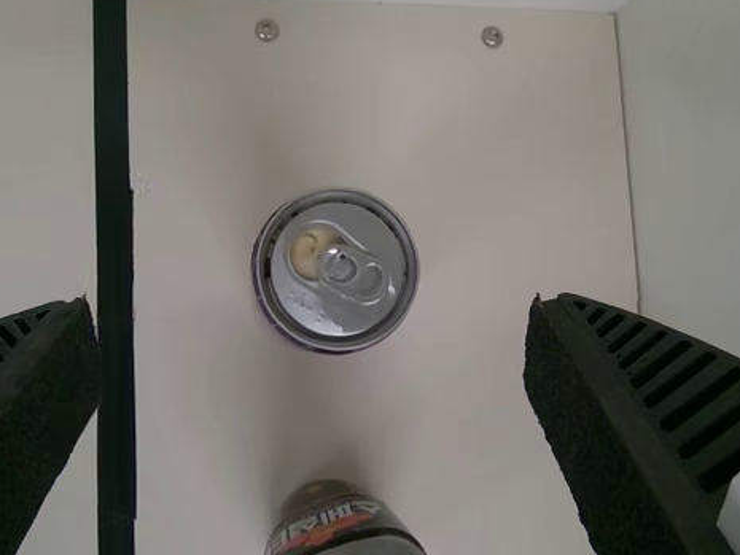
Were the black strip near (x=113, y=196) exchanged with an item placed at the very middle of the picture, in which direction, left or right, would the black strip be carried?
right
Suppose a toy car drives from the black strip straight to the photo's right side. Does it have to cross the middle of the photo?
yes
